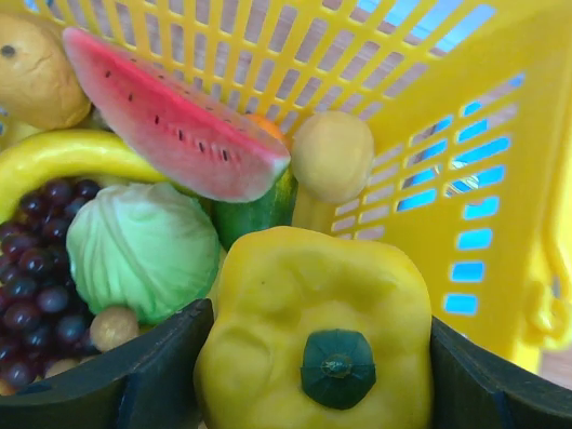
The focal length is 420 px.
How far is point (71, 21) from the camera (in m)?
0.258
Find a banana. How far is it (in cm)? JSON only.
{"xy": [60, 163], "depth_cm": 28.9}
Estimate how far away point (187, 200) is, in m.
0.292
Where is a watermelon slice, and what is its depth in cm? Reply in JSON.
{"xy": [169, 114], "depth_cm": 24.4}
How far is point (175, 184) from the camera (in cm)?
30.4
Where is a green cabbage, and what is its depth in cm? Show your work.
Location: (141, 249)
Edges: (67, 253), (220, 253)
Span in pixels = 220 − 67 = 153 px
Actual span ≈ 9.6 cm
Depth = focal length × actual span ÷ span in pixels = 420 × 9.6 ÷ 153 = 26.4 cm
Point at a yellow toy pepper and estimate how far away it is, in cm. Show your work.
Location: (314, 351)
Edges: (203, 347), (428, 347)
Span in pixels = 428 − 203 = 225 px
Actual span ≈ 6.1 cm
Depth = focal length × actual span ÷ span in pixels = 420 × 6.1 ÷ 225 = 11.4 cm
